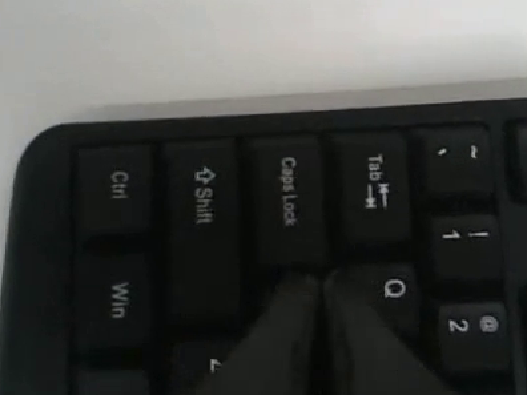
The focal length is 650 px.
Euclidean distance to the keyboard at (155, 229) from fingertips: 0.047 m.
